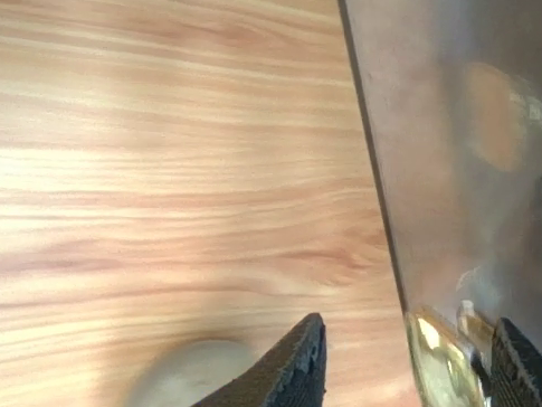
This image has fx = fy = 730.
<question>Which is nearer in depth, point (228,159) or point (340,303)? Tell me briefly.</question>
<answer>Looks like point (228,159).</answer>
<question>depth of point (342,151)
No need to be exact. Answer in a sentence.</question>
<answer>It's 272 millimetres away.</answer>
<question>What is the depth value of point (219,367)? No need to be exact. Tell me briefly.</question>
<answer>Depth: 280 millimetres.</answer>
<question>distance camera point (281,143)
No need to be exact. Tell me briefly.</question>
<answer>Somewhere near 257 millimetres.</answer>
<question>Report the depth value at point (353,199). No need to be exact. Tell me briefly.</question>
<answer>Close to 283 millimetres.</answer>
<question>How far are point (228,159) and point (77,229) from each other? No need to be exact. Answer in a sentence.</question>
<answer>That's roughly 52 millimetres.</answer>
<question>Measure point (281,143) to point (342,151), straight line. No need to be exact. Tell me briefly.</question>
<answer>Around 28 millimetres, point to point.</answer>
